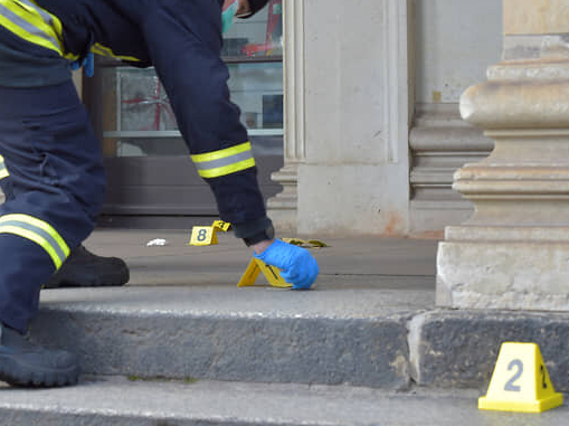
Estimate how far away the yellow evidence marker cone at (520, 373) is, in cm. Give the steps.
Endpoints: (477, 400), (563, 400)
Physical span ~ 18.8 cm
Apparent span = 563 - 477 = 86 px
Focal length ~ 1310 px
Depth = focal length * physical span / apparent span = 1310 * 18.8 / 86 = 286.4 cm
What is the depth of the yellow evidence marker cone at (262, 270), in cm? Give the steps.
Endpoints: (237, 284), (291, 286)
Physical span ~ 15.6 cm
Apparent span = sqrt((291 - 237)**2 + (286 - 284)**2) = 54 px
Depth = focal length * physical span / apparent span = 1310 * 15.6 / 54 = 378.4 cm
